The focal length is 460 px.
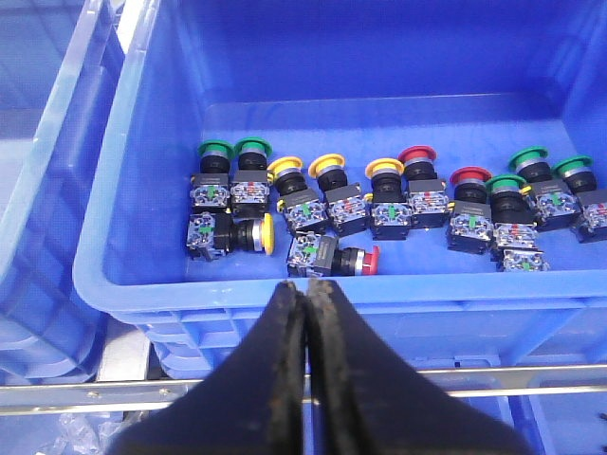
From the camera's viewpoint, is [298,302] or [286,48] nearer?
[298,302]

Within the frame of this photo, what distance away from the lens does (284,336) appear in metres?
0.093

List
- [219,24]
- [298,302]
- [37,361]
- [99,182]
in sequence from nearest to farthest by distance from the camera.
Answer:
[298,302] < [99,182] < [37,361] < [219,24]

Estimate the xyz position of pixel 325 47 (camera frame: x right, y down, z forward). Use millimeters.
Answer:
(22, -164, 482)

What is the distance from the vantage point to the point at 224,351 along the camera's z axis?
0.327m

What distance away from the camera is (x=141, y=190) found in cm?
32.2

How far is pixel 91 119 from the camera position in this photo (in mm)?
346

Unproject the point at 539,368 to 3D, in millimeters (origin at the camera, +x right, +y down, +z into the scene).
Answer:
(179, 124, 358)

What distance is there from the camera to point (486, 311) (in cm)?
27.9

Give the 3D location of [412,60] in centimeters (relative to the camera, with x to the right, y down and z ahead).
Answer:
(11.5, -15.6, 49.8)

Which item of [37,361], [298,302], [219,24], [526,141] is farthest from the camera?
[526,141]

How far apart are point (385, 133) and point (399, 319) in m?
0.276

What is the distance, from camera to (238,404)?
6.6 cm

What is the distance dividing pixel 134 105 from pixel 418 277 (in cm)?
21.9

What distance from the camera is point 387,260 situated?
16.88 inches

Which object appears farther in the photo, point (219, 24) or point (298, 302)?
point (219, 24)

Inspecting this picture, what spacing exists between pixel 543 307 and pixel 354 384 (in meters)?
0.230

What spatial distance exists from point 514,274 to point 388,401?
20.5 cm

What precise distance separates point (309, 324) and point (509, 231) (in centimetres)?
34.3

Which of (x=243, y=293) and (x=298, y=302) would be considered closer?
(x=298, y=302)

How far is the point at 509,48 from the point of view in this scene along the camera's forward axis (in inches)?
19.31

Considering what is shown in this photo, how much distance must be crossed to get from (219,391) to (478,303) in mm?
219

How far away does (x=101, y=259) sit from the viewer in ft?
0.839
